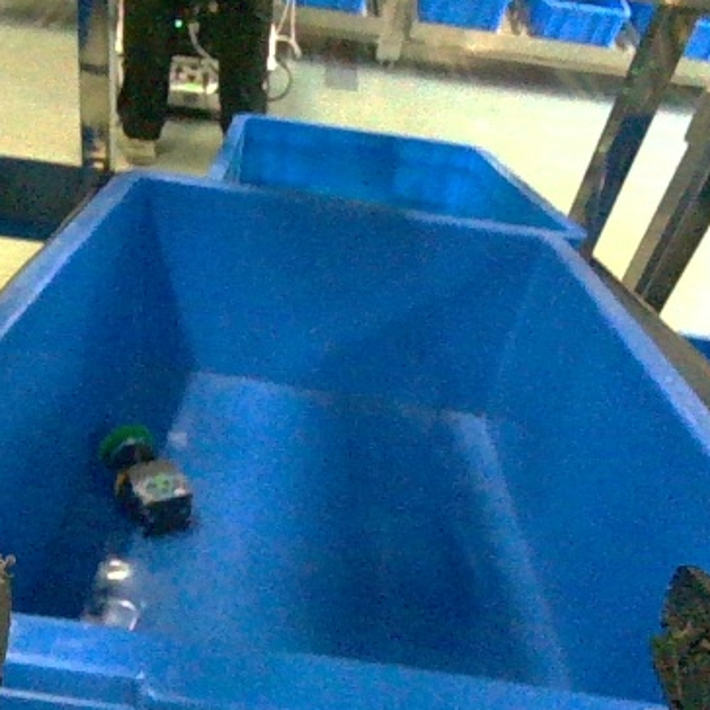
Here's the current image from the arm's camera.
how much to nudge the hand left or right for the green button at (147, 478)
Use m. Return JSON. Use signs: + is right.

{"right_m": -0.090}

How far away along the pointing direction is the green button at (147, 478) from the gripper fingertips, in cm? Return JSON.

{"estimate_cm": 33.4}

